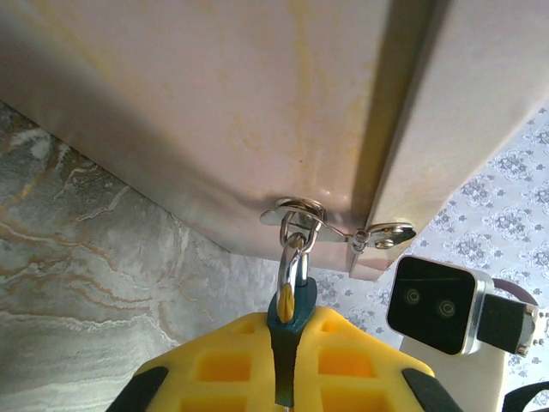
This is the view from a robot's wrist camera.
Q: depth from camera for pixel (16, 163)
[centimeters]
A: It's 6.8 centimeters away.
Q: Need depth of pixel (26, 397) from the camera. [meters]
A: The depth is 0.077 meters.
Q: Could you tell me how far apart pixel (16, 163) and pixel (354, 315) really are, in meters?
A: About 0.641 meters, straight-line.
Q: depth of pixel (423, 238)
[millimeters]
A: I'd say 650 millimeters.
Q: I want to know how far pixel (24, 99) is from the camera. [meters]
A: Estimated at 0.063 meters.
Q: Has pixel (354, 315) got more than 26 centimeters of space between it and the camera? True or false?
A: True
